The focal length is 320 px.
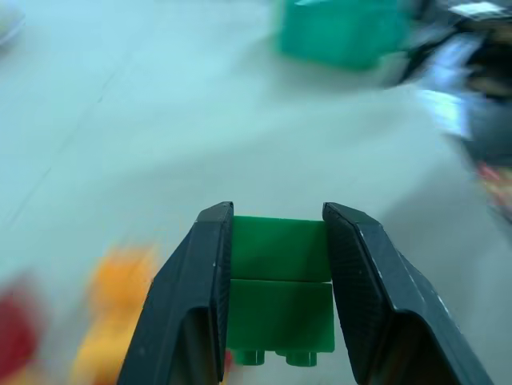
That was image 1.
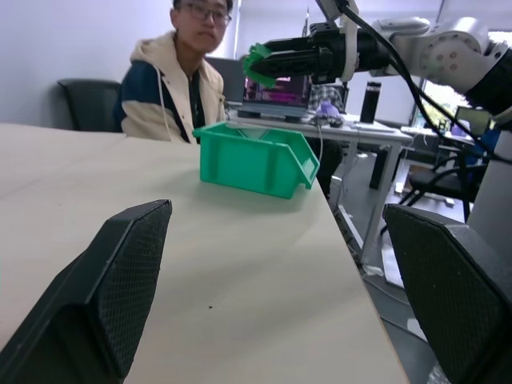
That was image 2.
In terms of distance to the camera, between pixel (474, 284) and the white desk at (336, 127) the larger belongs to the white desk at (336, 127).
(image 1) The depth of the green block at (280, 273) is 92 mm.
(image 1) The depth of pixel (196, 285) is 61 mm.
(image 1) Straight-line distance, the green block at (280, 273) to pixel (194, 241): 33 mm.
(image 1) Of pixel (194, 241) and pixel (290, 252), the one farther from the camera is pixel (290, 252).
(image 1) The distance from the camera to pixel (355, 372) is 69 mm.
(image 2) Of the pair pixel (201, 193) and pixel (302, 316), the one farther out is pixel (201, 193).
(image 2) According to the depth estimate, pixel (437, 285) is 74 mm from the camera.
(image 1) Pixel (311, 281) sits 92 mm from the camera.
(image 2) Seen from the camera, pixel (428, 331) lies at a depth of 78 mm.
